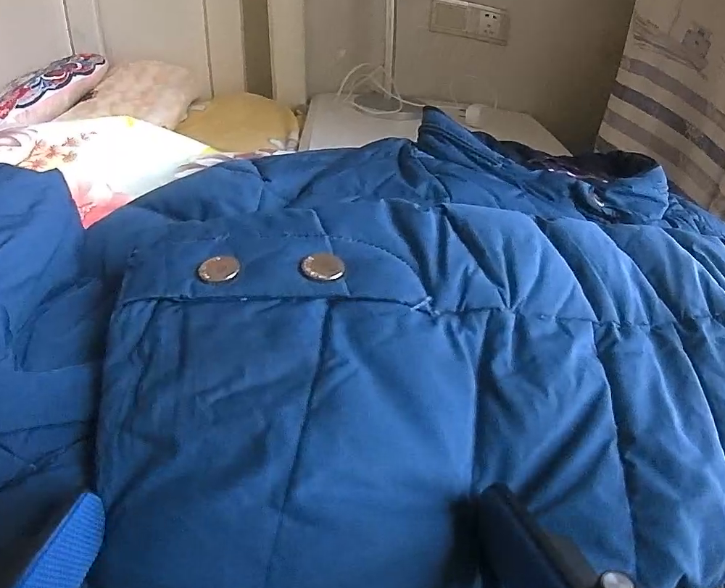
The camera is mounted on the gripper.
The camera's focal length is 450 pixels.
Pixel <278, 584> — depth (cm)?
Pixel <278, 584> sits about 8.2 cm away.
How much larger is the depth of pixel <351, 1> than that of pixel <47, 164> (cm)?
The gap is 56.0 cm.
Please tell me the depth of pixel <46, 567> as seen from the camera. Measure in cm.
5.8 cm from the camera.
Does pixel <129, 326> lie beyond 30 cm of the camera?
no
